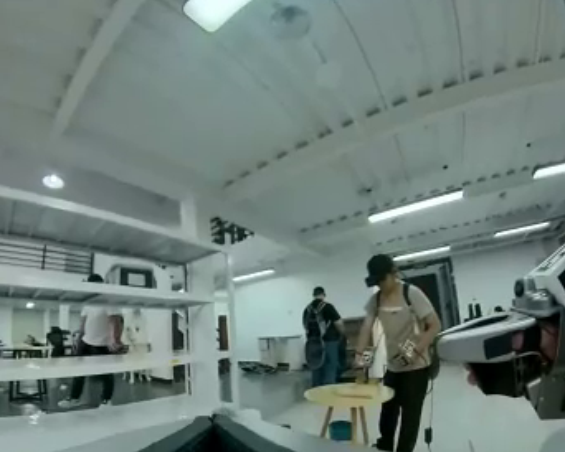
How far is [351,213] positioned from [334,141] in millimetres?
1943

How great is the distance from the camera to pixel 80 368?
2.492ft

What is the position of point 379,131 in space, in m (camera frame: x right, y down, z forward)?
(0.845, -0.827, 2.260)

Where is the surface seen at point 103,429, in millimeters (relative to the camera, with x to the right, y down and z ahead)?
(-907, 1074, 802)

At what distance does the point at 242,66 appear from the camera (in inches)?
67.27

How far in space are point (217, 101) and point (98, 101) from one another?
91.4 cm

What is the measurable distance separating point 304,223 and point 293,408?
2867 millimetres

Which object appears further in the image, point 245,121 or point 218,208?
point 218,208

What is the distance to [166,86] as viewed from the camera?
1.68 m

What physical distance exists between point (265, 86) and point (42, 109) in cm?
172.9

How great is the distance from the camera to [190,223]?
8.030 ft

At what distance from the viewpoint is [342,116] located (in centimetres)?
233.0

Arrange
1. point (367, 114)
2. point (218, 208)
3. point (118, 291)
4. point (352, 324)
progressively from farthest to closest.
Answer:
point (352, 324), point (218, 208), point (367, 114), point (118, 291)

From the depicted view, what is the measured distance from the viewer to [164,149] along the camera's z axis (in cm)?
225.8

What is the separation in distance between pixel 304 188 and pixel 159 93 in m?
2.10

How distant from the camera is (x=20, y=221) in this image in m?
0.96

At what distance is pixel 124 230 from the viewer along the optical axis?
4.450ft

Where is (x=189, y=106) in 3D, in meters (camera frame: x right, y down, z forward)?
(-0.678, -0.988, 1.904)

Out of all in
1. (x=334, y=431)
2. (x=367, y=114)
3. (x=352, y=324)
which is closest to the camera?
(x=334, y=431)

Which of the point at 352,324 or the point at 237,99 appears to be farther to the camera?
the point at 352,324

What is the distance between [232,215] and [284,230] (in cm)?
122.6

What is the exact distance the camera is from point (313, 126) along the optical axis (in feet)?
7.87

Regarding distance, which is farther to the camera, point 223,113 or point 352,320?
point 352,320
